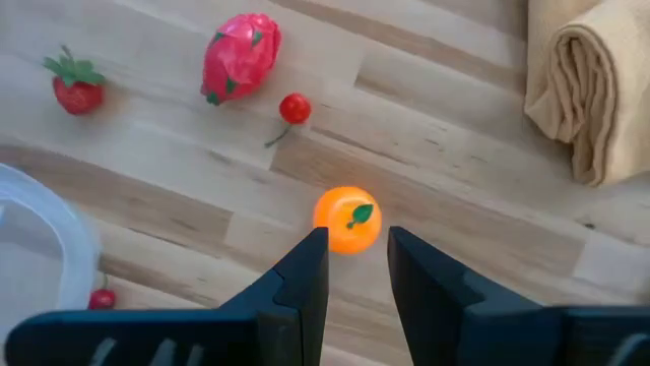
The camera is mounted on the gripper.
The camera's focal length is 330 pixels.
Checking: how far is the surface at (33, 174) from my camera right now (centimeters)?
Roughly 28.6 centimetres from the viewpoint.
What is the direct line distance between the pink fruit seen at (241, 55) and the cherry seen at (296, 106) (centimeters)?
Around 5.4 centimetres.
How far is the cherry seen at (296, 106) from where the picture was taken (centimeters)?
Roughly 26.1 centimetres.
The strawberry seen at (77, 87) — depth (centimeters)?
Depth: 25.9 centimetres.
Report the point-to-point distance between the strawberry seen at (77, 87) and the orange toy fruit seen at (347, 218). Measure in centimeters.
Roughly 23.6 centimetres.
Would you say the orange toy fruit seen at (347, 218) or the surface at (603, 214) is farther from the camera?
My answer is the surface at (603, 214).
